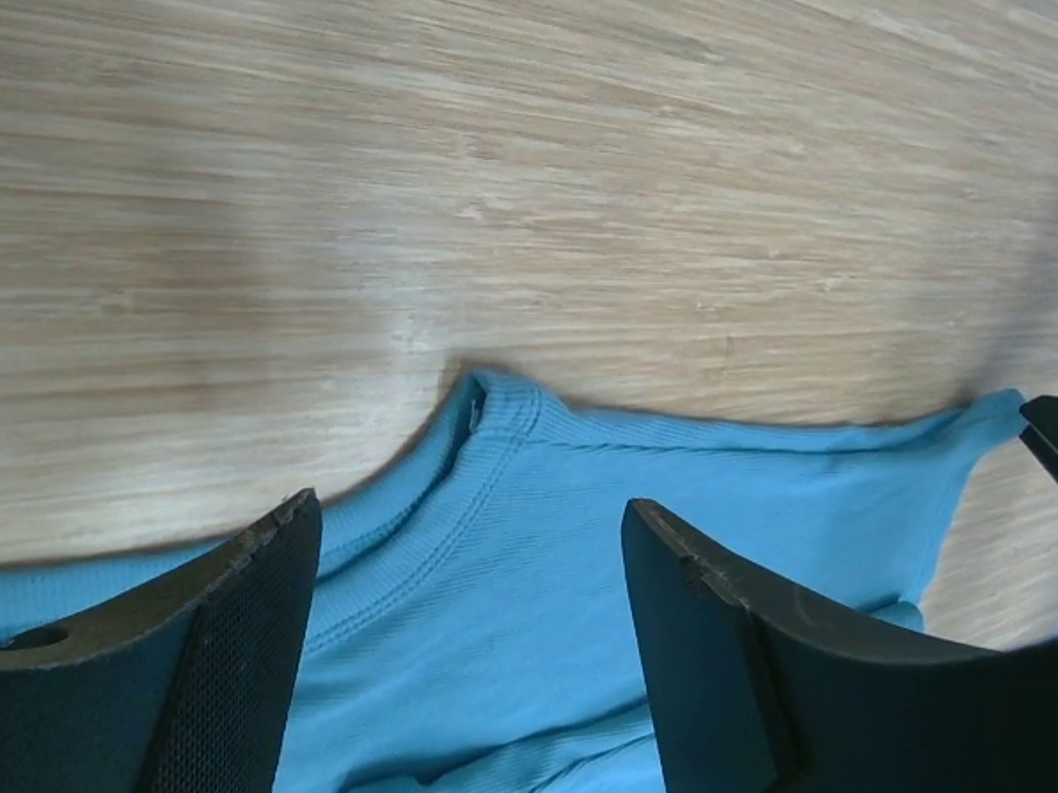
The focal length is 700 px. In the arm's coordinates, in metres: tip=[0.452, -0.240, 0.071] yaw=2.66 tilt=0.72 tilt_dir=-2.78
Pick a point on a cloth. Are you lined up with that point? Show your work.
Cloth: pixel (467, 705)
Going straight down, the gripper lands at: (379, 423)
Offset right in the picture ≈ 0.028 m
Offset up in the picture ≈ -0.115 m
Picture right, in the arm's axes = (cos(yaw), sin(yaw)) = (cos(2.66), sin(2.66)) = (-0.886, 0.463)
Picture up, in the arm's axes = (-sin(yaw), cos(yaw)) = (-0.463, -0.886)
Move = offset right × picture right + offset up × picture up = 0.028 × (-0.886, 0.463) + (-0.115) × (-0.463, -0.886) = (0.028, 0.115) m
Target = tip + move = (0.452, -0.240) + (0.028, 0.115) = (0.480, -0.125) m
Length of the move = √(0.028² + 0.115²) = 0.118 m
Lined up (within 0.02 m)? 0.118 ≥ 0.02, so no
